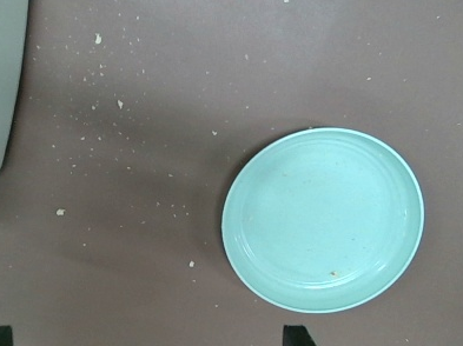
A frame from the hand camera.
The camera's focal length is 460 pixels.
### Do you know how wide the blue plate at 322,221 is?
7.9 inches

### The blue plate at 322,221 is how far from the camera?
18.5 inches

